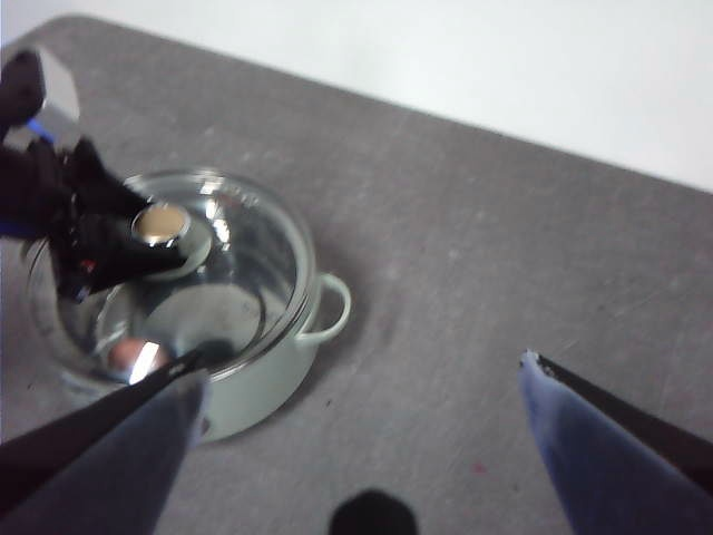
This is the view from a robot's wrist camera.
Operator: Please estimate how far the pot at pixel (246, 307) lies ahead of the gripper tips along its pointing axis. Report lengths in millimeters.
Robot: 377
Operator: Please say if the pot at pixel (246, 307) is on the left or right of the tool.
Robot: left
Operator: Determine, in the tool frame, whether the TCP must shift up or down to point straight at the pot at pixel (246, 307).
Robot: down
